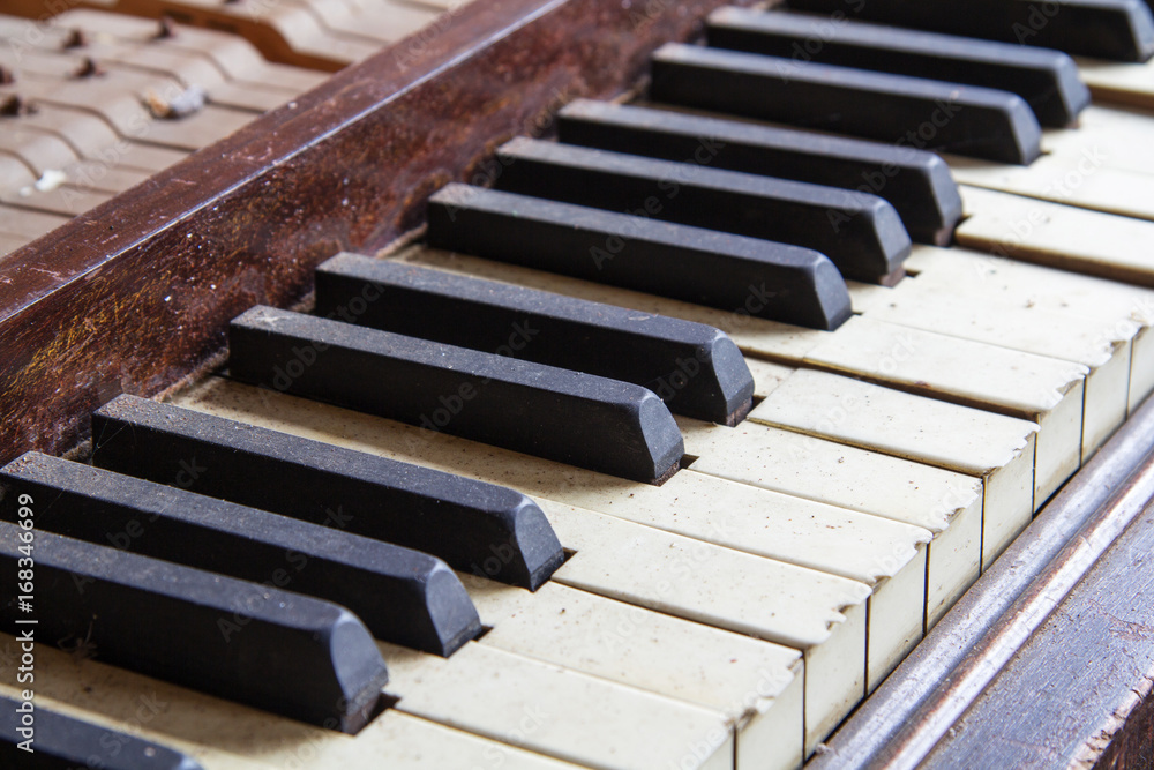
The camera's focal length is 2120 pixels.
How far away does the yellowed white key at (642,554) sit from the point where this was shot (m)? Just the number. 0.373
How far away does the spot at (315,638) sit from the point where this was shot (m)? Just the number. 0.338
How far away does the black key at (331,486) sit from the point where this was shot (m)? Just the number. 0.382
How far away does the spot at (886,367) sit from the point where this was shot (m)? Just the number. 0.427
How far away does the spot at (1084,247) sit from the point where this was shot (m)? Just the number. 0.469
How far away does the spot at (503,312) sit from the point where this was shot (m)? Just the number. 0.435
